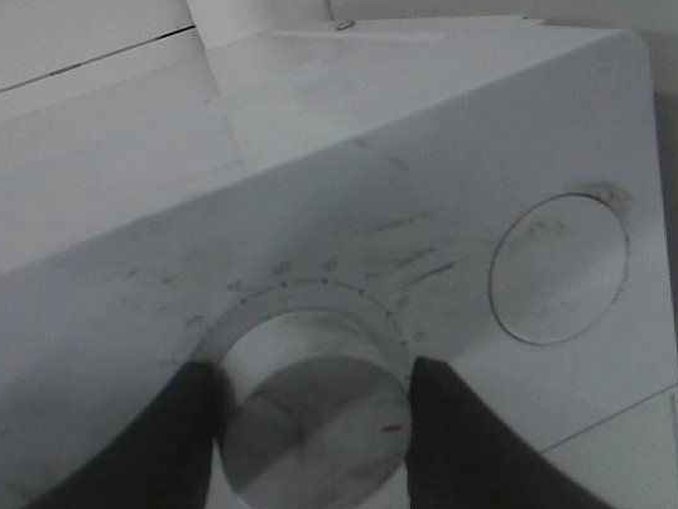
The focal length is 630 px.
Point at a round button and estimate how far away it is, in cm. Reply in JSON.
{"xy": [558, 268], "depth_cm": 14.0}
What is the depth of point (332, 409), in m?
0.113
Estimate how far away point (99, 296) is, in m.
0.114
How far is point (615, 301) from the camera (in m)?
0.148
